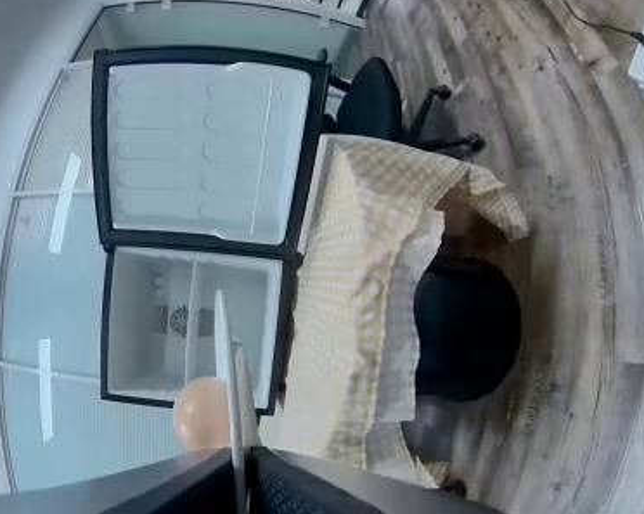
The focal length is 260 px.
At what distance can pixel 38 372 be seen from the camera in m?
0.818

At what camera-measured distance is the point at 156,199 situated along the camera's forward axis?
0.486m

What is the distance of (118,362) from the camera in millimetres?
493

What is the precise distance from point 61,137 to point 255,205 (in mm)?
1769

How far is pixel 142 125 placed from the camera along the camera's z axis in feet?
1.409

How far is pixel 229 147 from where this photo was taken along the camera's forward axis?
0.495 m

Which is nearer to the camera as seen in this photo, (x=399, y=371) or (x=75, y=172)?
(x=399, y=371)

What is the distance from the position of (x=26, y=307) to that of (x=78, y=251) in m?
0.490

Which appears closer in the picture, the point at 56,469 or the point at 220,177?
the point at 220,177

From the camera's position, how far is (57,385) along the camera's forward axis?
850mm

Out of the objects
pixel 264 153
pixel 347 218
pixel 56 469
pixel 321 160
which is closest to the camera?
pixel 347 218

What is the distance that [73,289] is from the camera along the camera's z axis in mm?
1014

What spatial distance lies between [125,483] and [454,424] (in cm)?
122.8

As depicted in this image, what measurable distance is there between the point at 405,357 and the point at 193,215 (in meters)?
0.483

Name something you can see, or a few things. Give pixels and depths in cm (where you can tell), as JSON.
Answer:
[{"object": "egg", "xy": [199, 414], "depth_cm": 10.2}, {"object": "plate", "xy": [231, 383]}]

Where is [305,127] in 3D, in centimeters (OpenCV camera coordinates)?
(-2.1, -24.0, 48.7)

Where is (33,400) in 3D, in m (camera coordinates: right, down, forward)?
(-1.633, 0.758, 0.757)

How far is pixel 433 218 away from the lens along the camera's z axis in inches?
16.28
